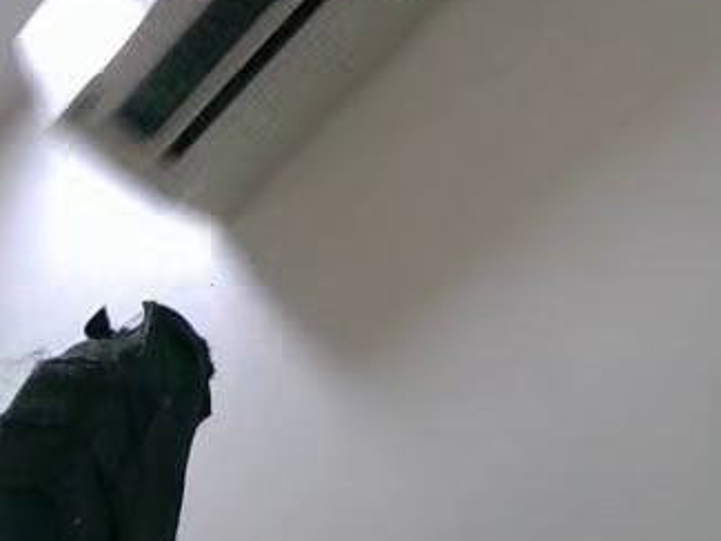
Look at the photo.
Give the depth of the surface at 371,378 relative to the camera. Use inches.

20.2 inches.

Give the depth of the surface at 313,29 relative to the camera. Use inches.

21.2 inches.

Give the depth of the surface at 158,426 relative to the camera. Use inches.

3.6 inches.

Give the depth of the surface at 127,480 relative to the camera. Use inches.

3.3 inches.

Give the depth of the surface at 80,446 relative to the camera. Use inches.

2.9 inches.

